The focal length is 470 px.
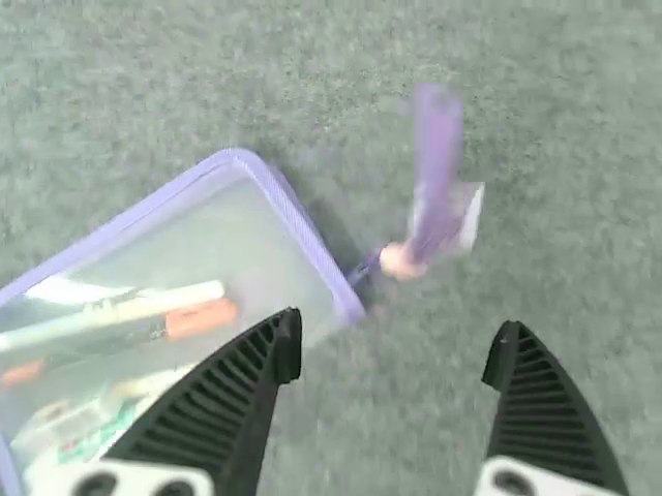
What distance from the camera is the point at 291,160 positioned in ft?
0.98

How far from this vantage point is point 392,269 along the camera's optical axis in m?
0.28

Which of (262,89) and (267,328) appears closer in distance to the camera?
(267,328)

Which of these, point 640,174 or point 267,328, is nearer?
point 267,328

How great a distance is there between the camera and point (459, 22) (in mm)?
300

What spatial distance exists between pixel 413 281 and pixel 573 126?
136 mm

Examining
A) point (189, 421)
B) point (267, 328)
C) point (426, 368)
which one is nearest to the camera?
point (189, 421)

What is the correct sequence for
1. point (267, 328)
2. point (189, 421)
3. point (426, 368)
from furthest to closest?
point (426, 368), point (267, 328), point (189, 421)

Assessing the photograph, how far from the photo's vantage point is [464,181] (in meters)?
0.29

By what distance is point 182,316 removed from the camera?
289mm

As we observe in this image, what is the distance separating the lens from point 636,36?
29.1 cm

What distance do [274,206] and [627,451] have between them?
0.808ft

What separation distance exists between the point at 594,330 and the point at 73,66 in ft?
1.20

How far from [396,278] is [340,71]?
13.7 centimetres

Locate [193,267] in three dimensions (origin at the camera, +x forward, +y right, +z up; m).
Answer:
(0.293, -0.083, -0.014)

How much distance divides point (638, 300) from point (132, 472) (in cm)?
29.0

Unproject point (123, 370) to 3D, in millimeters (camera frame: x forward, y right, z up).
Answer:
(287, -123, -76)

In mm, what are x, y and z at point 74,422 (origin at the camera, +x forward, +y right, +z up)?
(284, -151, -107)

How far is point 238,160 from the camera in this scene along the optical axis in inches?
11.74

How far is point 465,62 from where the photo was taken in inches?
11.68

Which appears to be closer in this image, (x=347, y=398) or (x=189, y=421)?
(x=189, y=421)

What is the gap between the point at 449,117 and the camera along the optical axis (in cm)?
29.2
